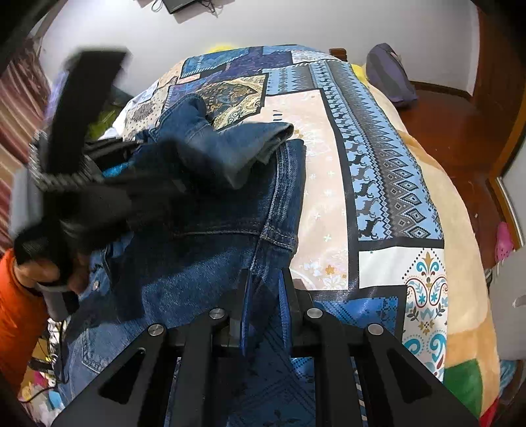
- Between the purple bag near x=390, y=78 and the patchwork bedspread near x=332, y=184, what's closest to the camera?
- the patchwork bedspread
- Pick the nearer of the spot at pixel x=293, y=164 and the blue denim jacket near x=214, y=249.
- the blue denim jacket near x=214, y=249
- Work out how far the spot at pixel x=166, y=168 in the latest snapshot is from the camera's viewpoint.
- approx. 14.0 centimetres
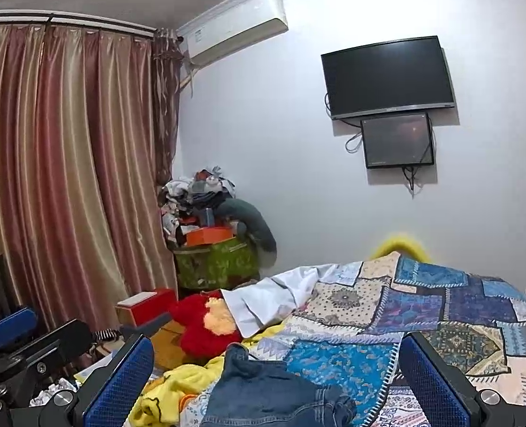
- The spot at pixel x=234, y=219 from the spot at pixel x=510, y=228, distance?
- approx. 172.1 centimetres
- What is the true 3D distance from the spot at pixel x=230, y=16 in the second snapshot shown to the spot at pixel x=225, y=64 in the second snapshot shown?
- approx. 40.5 centimetres
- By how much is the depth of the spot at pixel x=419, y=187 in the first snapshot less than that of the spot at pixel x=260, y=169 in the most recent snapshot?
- 192.1 centimetres
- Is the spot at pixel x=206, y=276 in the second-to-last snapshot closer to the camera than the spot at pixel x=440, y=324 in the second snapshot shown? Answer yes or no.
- yes
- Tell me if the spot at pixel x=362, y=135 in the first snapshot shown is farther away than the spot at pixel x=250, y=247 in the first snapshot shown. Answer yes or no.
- yes
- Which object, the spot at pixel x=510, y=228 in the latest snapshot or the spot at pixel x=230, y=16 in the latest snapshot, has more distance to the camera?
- the spot at pixel x=230, y=16 in the latest snapshot
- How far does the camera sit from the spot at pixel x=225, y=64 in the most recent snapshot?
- approx. 211.6 centimetres
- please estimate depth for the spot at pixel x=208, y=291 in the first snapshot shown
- approx. 12.3 centimetres
